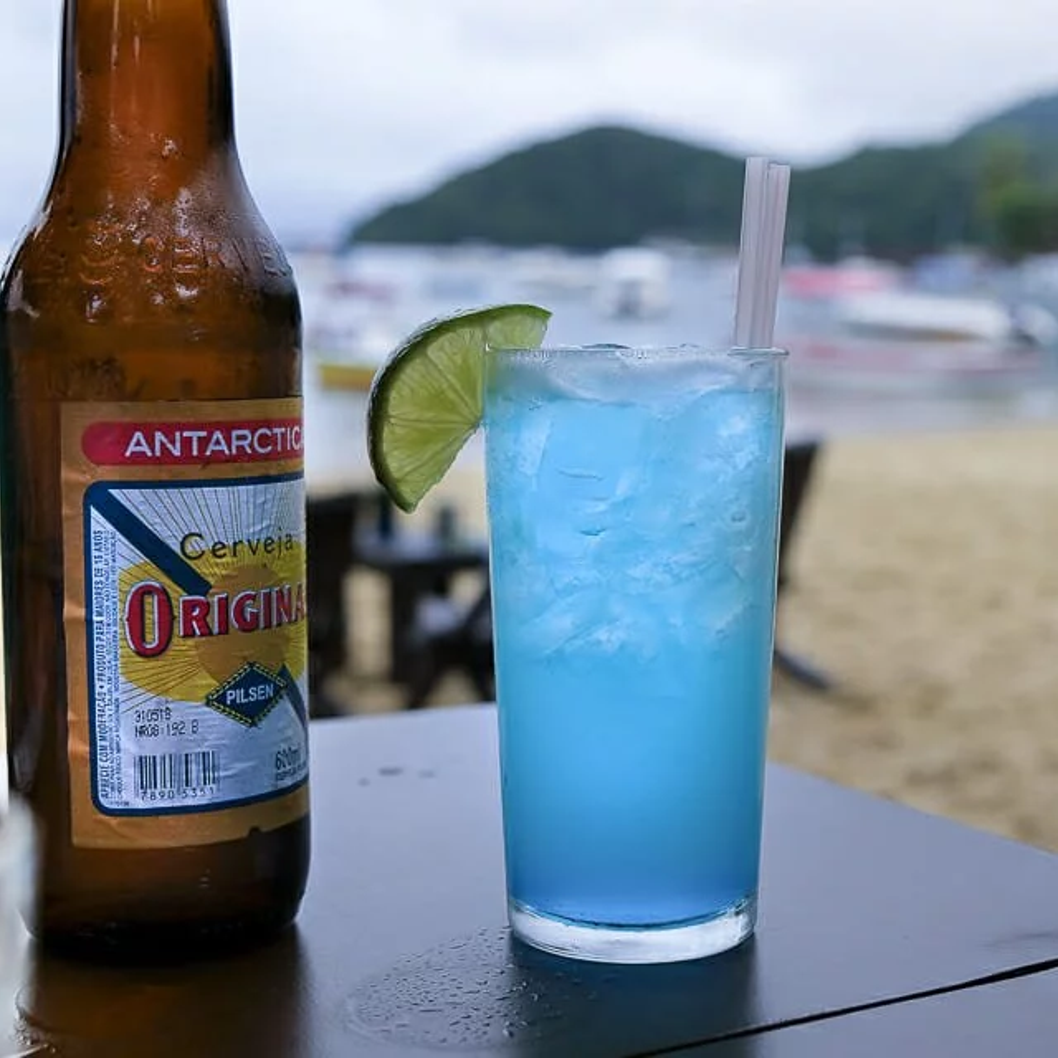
Q: Give me the longest visible dimension of the tall drinking glass at column 632, row 640.
A: around 14.2 cm
Q: Before I go further, how long is the lime wedge at column 438, row 394?
A: around 5.3 cm
Q: Along its longest axis, how long is the bottle label at column 185, row 619?
A: around 10.0 cm
Q: Exceeds 6 cm in width: the lime wedge at column 438, row 394? True or false?
A: false
Q: Jaw opening for the tall drinking glass at column 632, row 640?
A: around 6.4 cm
Q: In this picture, how far from the camera is the bottle label at column 185, row 619?
A: around 59.0 cm
